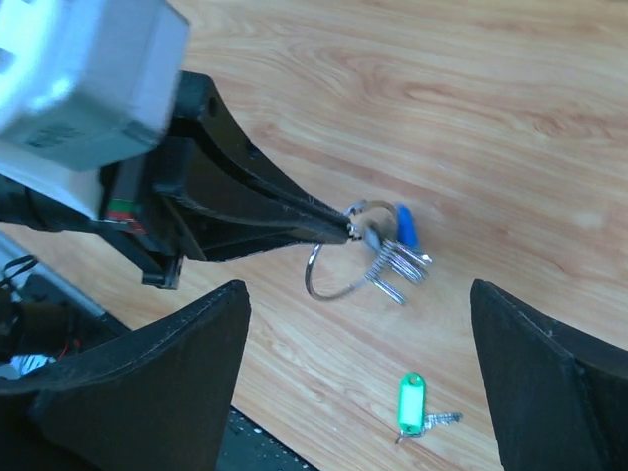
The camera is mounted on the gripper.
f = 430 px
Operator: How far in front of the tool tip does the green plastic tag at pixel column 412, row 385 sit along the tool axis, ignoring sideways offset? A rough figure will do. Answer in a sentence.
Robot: Measured along the approach axis, the fingertips are short of the green plastic tag at pixel column 412, row 385 by 0.05 meters.
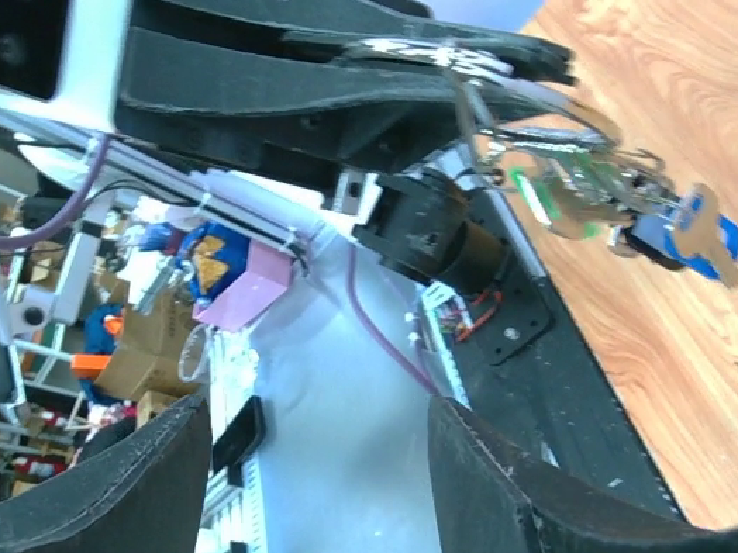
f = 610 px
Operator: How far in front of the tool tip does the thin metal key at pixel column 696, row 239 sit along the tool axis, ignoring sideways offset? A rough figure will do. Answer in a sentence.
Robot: Measured along the approach axis, the fingertips are short of the thin metal key at pixel column 696, row 239 by 0.08 meters.
